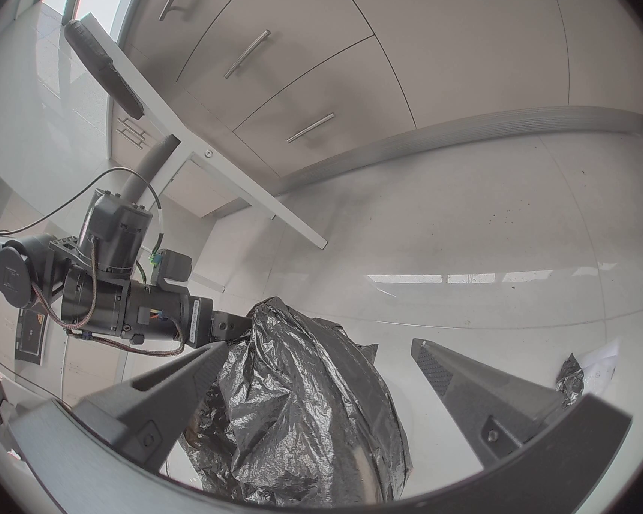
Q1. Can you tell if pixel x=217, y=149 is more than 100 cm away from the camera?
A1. No.

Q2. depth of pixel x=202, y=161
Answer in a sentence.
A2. It's roughly 28 cm from the lens.

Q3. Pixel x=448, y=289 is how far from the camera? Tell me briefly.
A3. Close to 31 cm.

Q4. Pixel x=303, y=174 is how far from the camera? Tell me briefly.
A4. Close to 67 cm.

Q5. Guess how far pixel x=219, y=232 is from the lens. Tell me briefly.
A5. Roughly 107 cm.

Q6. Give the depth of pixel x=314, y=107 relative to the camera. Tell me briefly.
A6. About 38 cm.

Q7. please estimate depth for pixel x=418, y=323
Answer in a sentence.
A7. The depth is 32 cm.

